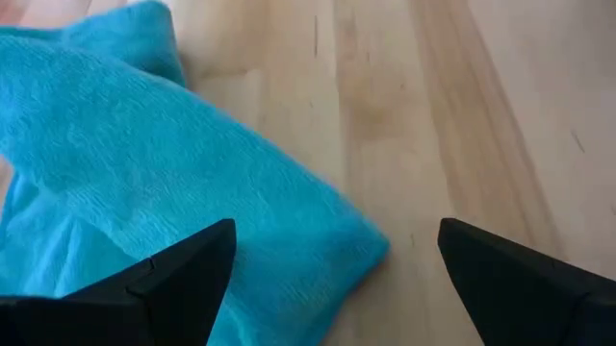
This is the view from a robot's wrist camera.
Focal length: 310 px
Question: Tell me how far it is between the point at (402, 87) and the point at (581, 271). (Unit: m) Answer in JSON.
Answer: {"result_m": 0.112}

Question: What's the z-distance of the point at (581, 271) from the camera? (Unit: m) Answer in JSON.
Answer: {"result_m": 0.068}

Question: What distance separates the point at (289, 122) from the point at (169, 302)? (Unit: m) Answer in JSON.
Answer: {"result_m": 0.116}

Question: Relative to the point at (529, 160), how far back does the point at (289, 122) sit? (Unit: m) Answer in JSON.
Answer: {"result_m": 0.039}

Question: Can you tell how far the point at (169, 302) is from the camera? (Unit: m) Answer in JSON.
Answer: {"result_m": 0.066}

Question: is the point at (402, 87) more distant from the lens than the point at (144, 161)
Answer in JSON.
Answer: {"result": true}

